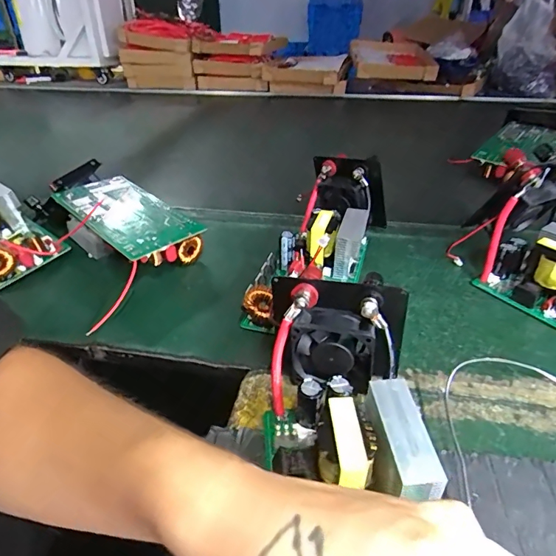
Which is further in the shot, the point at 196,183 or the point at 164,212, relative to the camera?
the point at 196,183

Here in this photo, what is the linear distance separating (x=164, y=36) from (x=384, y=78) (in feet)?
2.291

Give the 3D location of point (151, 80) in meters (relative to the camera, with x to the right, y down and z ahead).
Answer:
(-0.409, -0.637, 1.355)

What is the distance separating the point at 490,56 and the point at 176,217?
4.121ft

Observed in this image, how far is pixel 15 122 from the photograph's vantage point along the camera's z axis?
1.592 metres

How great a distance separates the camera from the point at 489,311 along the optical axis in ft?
1.333

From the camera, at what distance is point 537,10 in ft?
3.370

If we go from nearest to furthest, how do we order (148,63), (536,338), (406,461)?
(406,461), (536,338), (148,63)

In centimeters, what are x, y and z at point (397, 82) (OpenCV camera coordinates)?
(33.0, -53.9, 115.5)

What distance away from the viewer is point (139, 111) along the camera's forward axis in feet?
4.794

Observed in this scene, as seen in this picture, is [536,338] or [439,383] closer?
[439,383]

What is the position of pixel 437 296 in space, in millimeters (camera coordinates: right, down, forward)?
(162, 19, 427)

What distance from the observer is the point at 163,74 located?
52.63 inches

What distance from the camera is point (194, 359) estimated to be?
1.215ft

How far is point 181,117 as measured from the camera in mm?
1404

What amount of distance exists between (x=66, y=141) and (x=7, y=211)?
49.61 inches

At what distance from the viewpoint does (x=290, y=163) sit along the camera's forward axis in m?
1.300

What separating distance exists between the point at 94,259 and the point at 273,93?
95.3cm

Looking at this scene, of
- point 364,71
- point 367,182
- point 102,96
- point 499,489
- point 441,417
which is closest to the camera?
point 499,489

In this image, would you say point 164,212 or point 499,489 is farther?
point 164,212

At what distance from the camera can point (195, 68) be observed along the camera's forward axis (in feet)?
4.256

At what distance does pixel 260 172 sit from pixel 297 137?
7.02 inches

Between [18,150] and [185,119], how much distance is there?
738 mm
